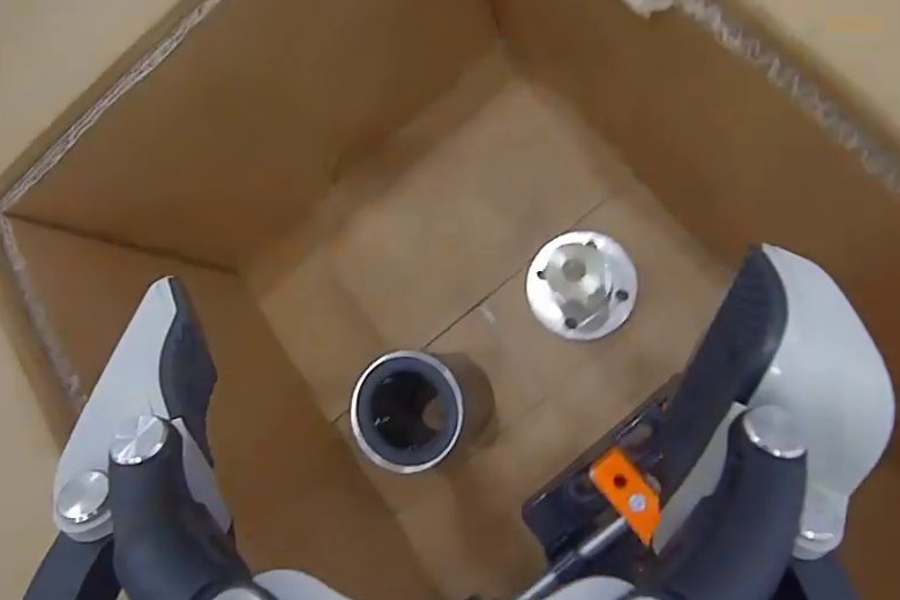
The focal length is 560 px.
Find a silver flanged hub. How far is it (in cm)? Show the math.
Position in the image: (582, 290)
Edges: (525, 286), (637, 286)
Size in pixels = 637 - 525 = 112 px
Physical size ≈ 5.6 cm
Distance from the camera = focal length × physical size / size in pixels = 560 × 5.6 / 112 = 28.0 cm
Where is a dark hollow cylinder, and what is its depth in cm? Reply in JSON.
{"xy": [413, 415], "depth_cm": 26.2}
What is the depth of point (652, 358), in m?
0.28
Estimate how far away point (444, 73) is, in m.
0.32
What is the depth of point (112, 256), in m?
0.25
